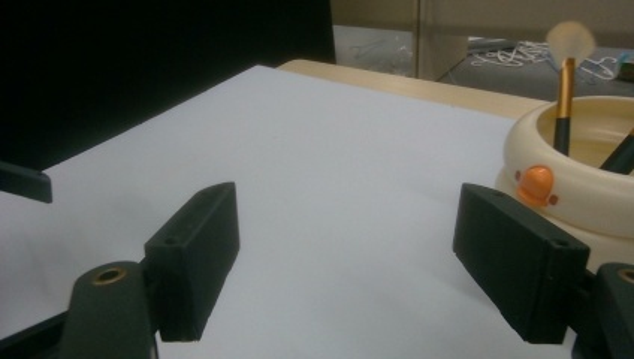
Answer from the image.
Prompt: Kindly provide the distance between the orange duck-bill knob seen at (537, 184) and the fluffy-tipped brush seen at (565, 71).
[A] 2.0 cm
[B] 8.0 cm
[C] 3.9 cm
[D] 1.0 cm
Response: B

Prompt: Which is further off, the orange duck-bill knob seen at (537, 184) or the fluffy-tipped brush seen at (565, 71)?
[A] the fluffy-tipped brush
[B] the orange duck-bill knob
Response: A

Prompt: Estimate the distance from the camera to the holder seen at (583, 180).
[A] 15.1 cm
[B] 32.9 cm
[C] 71.6 cm
[D] 155.8 cm
Response: A

Prompt: From where the camera is, is point (85, 53) the more distant one compared to point (616, 223)?
[A] Yes
[B] No
Response: A

Prompt: What's the range from the camera to point (196, 163)?
[A] 18.5 cm
[B] 39.7 cm
[C] 84.9 cm
Response: B

Prompt: What is the true 3D distance from the holder seen at (583, 180) to point (50, 154)?
[A] 80.6 cm
[B] 119.5 cm
Response: B

